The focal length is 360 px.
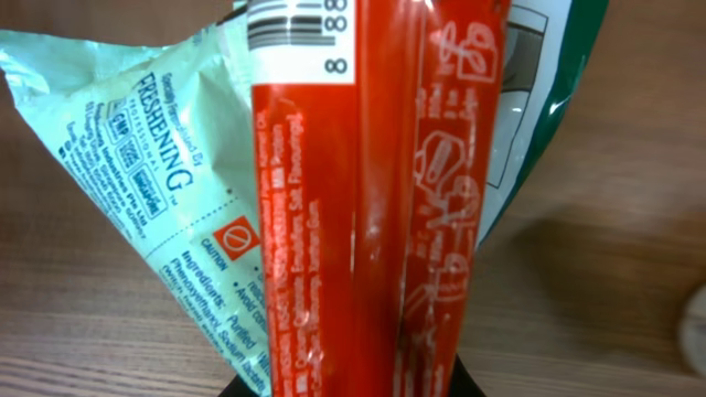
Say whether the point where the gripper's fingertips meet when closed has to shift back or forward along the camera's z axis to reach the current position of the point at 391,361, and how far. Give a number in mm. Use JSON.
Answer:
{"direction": "back", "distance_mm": 36}

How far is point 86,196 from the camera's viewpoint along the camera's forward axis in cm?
18.9

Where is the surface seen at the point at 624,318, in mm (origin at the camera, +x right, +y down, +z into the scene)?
(156, 69, 204)

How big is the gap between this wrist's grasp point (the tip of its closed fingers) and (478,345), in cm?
13.8

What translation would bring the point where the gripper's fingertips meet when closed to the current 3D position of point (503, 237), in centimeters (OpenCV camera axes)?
(8.4, -1.2, 10.3)

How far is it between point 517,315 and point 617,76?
0.144 m

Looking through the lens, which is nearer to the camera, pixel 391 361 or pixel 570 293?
pixel 391 361

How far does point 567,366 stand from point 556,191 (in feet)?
0.335

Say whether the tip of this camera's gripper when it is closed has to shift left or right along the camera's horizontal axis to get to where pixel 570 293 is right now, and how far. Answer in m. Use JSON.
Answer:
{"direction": "right", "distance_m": 0.124}

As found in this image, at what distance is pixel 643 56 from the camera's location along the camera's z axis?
0.641 feet

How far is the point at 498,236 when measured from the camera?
0.651ft

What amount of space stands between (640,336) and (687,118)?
0.416ft

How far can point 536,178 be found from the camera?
0.197m

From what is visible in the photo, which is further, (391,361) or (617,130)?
(617,130)

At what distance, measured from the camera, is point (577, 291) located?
0.202m

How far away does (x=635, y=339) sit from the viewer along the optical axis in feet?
0.673

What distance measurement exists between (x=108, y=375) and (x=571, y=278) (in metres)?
0.265

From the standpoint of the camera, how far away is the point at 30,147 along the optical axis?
18.7cm

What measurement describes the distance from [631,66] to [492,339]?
170 millimetres

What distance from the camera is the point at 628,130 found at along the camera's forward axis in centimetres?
19.8

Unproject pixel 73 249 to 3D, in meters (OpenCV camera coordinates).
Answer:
(-0.151, 0.027, 0.191)

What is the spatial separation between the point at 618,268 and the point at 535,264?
49mm

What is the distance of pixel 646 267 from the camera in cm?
20.3

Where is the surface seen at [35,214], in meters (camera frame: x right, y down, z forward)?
(-0.170, 0.008, 0.189)
